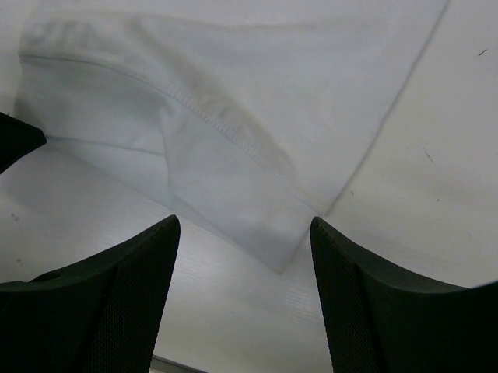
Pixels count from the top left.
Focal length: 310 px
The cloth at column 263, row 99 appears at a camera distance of 26.5cm.
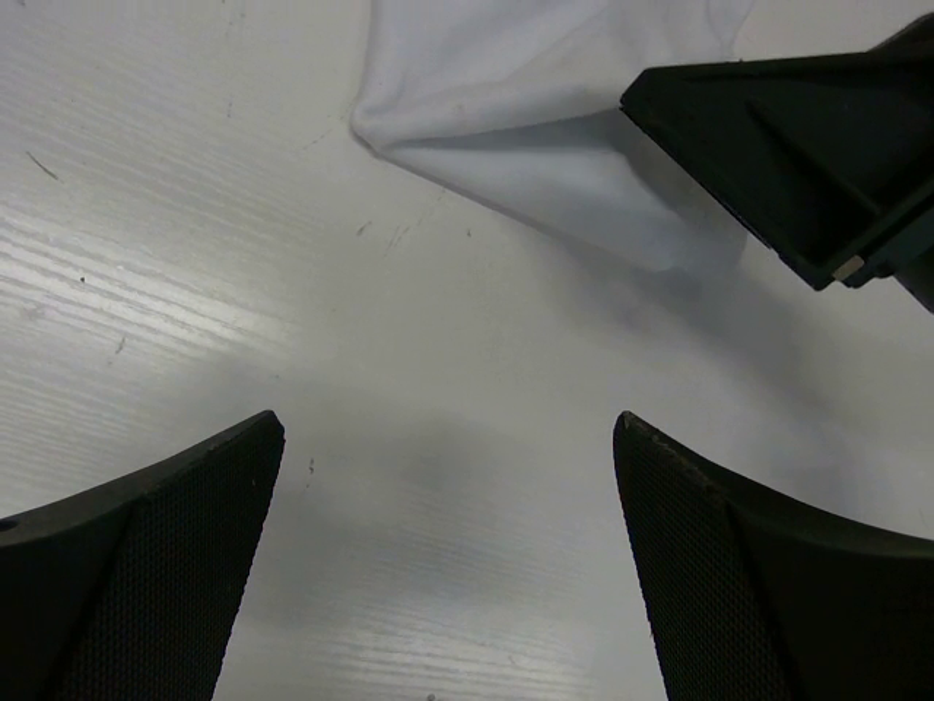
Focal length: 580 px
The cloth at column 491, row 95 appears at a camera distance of 25.3cm.
